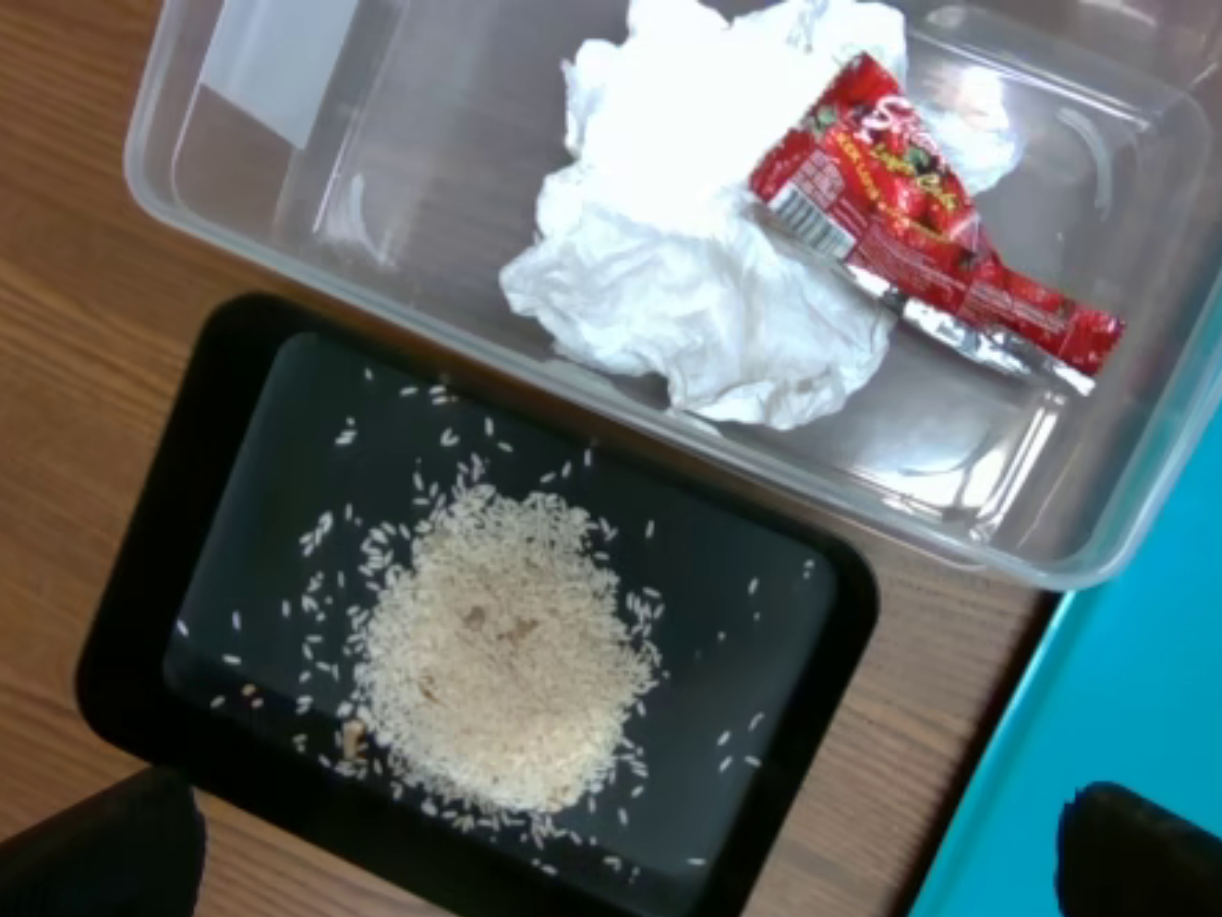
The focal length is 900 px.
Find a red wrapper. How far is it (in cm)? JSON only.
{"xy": [857, 181], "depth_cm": 31.3}
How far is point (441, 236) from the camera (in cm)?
36.3
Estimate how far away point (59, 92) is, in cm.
38.6
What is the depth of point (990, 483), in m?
0.342
